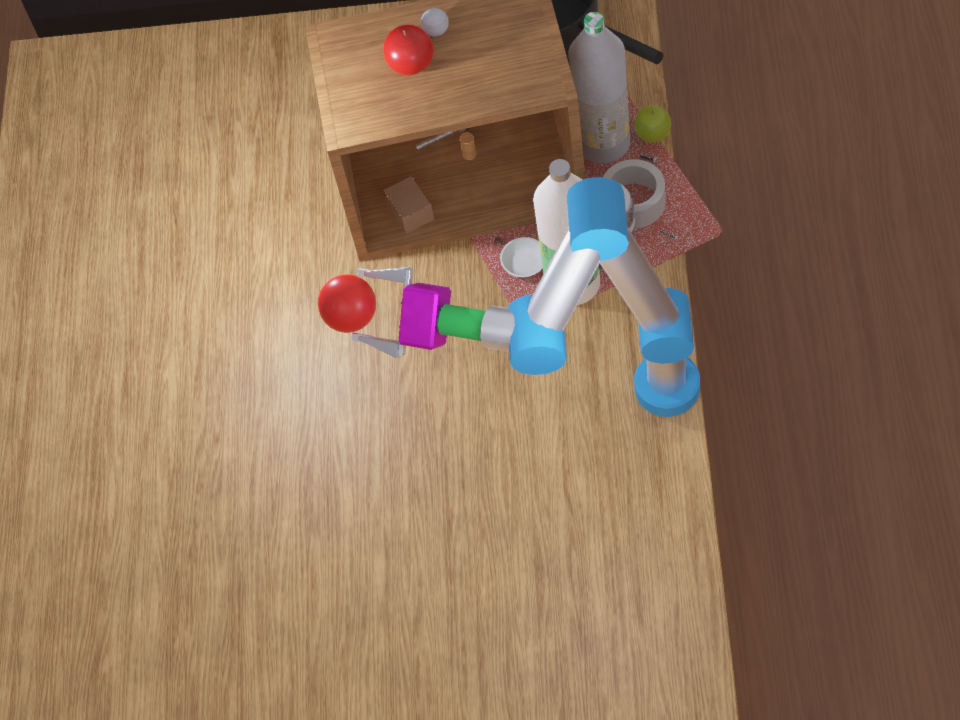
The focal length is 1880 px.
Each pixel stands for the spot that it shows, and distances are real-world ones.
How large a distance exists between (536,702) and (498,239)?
30.98 inches

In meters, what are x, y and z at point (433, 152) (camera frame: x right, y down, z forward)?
(-0.077, -0.346, 3.133)

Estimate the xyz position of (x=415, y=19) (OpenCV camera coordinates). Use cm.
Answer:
(-10.0, -52.7, 291.1)

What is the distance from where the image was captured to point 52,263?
312.4 centimetres

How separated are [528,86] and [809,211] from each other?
1.158 metres

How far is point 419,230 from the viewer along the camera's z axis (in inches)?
120.36

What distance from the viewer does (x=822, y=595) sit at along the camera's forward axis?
339.4 cm

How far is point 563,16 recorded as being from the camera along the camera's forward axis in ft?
10.727

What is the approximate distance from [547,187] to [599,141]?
32.7cm

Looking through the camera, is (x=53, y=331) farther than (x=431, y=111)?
Yes

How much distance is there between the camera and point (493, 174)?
10.164 ft

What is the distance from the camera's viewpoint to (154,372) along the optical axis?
2996 millimetres

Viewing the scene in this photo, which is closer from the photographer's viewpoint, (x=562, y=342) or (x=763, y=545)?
(x=562, y=342)

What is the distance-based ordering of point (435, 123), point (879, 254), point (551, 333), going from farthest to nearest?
1. point (879, 254)
2. point (435, 123)
3. point (551, 333)

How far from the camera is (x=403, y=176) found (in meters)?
3.115

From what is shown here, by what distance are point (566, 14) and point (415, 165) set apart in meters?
0.407

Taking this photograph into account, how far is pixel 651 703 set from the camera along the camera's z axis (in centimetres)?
263.7
